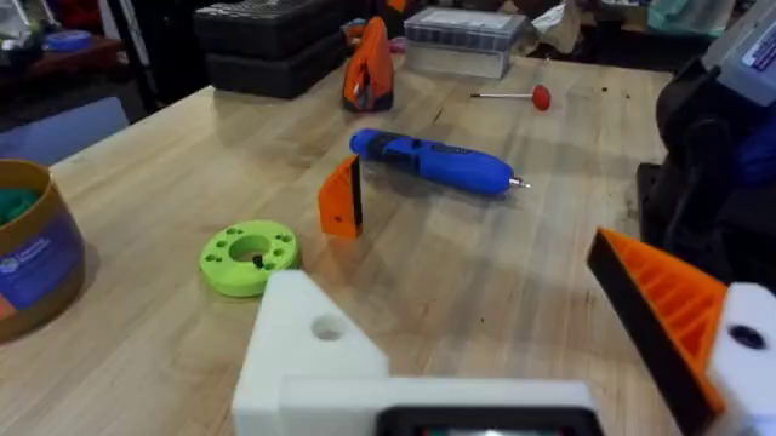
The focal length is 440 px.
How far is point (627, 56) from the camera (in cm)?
121.9
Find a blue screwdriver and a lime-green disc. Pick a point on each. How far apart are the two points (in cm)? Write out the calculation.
Blue screwdriver: at (469, 170), depth: about 48.3 cm
Lime-green disc: at (238, 277), depth: about 37.6 cm
Gap across the image: about 24.1 cm
Depth gap = 48.3 - 37.6 = 10.7 cm
Total distance = sqrt(gap across the image^2 + depth gap^2) = sqrt(24.1^2 + 10.7^2) = 26.4 cm
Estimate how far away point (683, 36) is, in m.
1.216
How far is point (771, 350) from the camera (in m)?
0.132
